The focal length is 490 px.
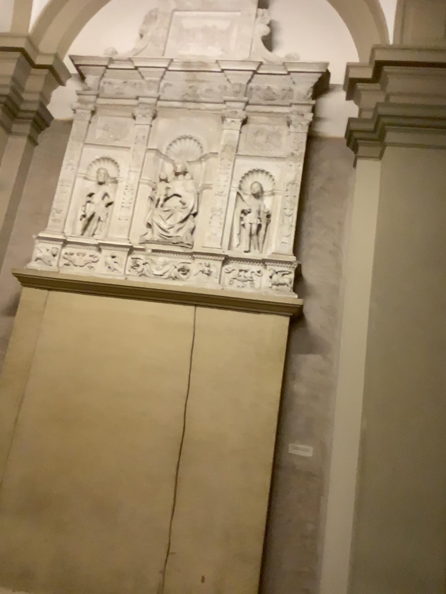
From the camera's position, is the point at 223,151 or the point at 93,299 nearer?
the point at 93,299

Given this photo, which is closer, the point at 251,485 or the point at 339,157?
the point at 251,485

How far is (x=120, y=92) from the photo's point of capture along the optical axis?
443 cm

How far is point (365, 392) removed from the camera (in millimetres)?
3357

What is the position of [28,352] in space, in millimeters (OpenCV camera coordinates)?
(-1523, 446, 3816)

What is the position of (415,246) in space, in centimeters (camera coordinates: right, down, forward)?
(136, -35, 348)

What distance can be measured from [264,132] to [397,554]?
329cm

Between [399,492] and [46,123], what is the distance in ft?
13.9

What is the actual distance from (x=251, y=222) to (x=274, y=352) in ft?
3.61

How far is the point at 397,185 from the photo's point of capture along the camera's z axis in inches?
146

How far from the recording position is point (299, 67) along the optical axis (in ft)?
13.6

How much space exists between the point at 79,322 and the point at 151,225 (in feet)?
3.19

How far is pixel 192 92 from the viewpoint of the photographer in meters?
4.34

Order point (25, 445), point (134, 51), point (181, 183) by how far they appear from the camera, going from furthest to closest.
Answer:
point (134, 51) → point (181, 183) → point (25, 445)

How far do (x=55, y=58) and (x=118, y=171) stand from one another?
1.28m

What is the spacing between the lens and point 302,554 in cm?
342

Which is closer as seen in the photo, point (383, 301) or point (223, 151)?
point (383, 301)

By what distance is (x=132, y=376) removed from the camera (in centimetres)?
366

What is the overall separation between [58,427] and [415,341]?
2.62 meters

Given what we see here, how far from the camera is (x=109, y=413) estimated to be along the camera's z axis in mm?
3609

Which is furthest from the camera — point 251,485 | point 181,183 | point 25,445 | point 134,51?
point 134,51

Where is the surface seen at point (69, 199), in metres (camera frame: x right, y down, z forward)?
(-1.32, -0.82, 4.20)

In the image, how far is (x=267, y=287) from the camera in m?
3.75
